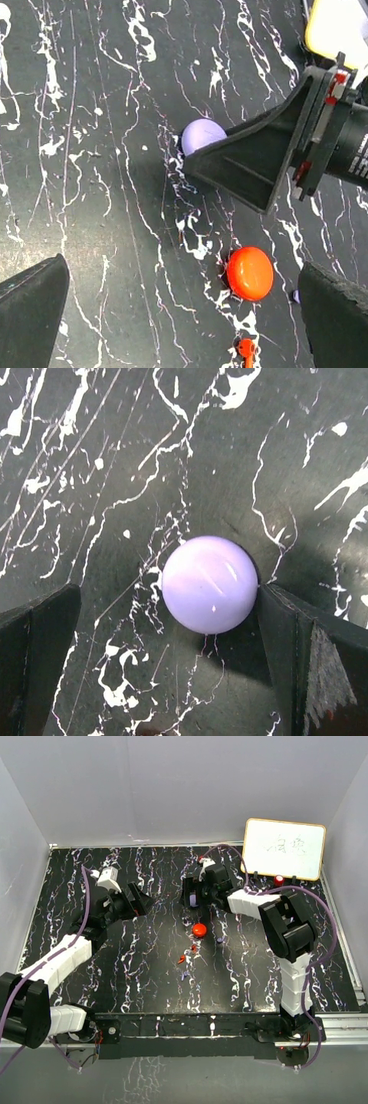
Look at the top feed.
* **fingertips to the red case at (x=250, y=274) along approach axis:** 10.7 cm
* **the red case at (x=250, y=274) sideways distance from gripper:** 5.9 cm right
